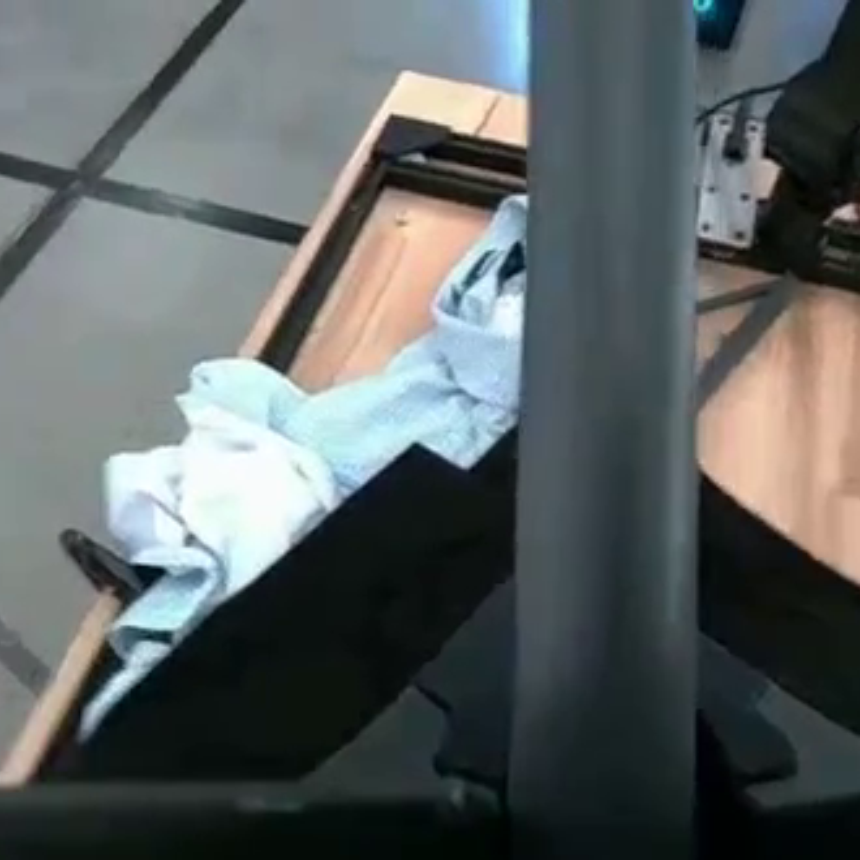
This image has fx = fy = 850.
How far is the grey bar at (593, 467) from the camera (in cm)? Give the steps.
Physical span: about 1.2 cm
Opposite edges: (522, 466), (694, 469)
Span in the image = sqrt((694 - 522)^2 + (469 - 466)^2) = 172 px
Depth = focal length * physical span / span in the image = 850 * 1.2 / 172 = 5.9 cm
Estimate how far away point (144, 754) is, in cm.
43.5
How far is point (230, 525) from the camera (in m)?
0.50
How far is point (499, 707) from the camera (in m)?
0.07
